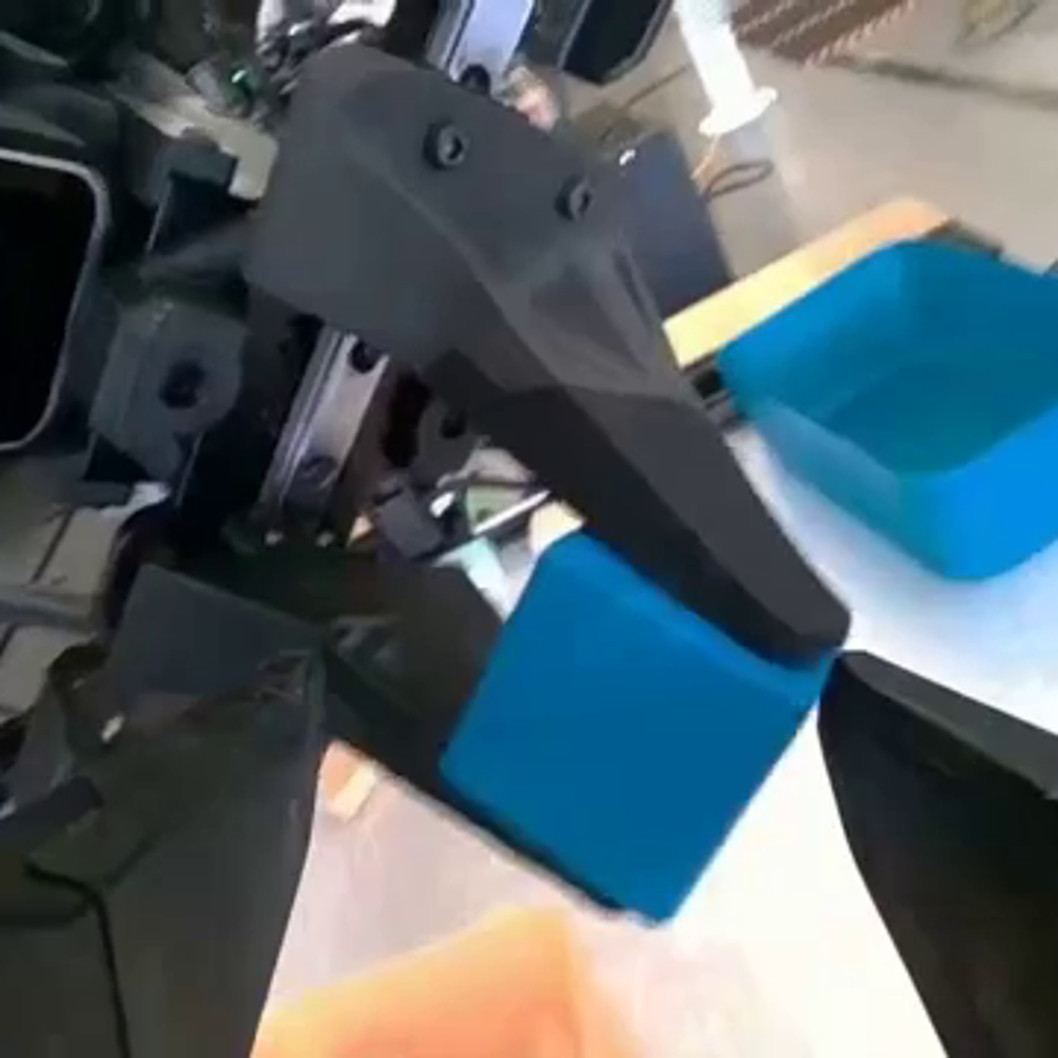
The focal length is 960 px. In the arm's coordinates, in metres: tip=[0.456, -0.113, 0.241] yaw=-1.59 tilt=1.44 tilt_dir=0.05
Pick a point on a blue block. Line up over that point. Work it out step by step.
Blue block: at (630, 724)
Where the gripper would land: (580, 690)
Gap right in the picture: about 0.005 m
Gap up in the picture: about -0.007 m
Picture right, in the arm's axes = (cos(yaw), sin(yaw)) = (cos(-1.59), sin(-1.59)) = (-0.019, -1.000)
Picture up, in the arm's axes = (-sin(yaw), cos(yaw)) = (1.000, -0.019)
Move = gap right * picture right + gap up * picture up = 0.005 * (-0.019, -1.000) + (-0.007) * (1.000, -0.019) = (-0.007, -0.005) m
Goal = tip + move = (0.456, -0.113) + (-0.007, -0.005) = (0.449, -0.118) m
Distance to move = sqrt((-0.007)^2 + (-0.005)^2) = 0.009 m
Lined up to begin with (within 0.02 m)? 0.009 < 0.02, so yes
